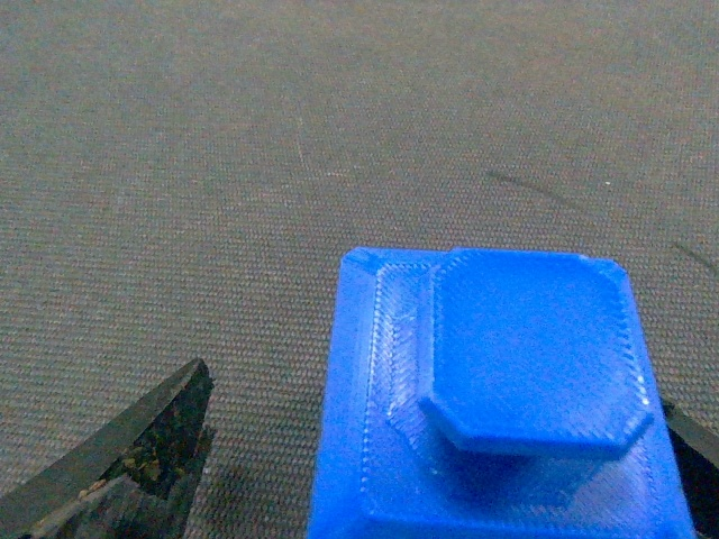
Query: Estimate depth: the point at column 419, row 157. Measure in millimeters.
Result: About 186mm from the camera.
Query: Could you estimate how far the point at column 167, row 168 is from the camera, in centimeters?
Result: The point at column 167, row 168 sits about 18.5cm away.
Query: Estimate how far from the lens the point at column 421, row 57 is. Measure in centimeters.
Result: The point at column 421, row 57 sits about 23.0cm away.
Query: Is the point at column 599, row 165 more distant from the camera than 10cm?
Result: yes
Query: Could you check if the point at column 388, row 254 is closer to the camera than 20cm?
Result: yes
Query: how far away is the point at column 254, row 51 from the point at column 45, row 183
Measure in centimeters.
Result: Around 12.1cm.
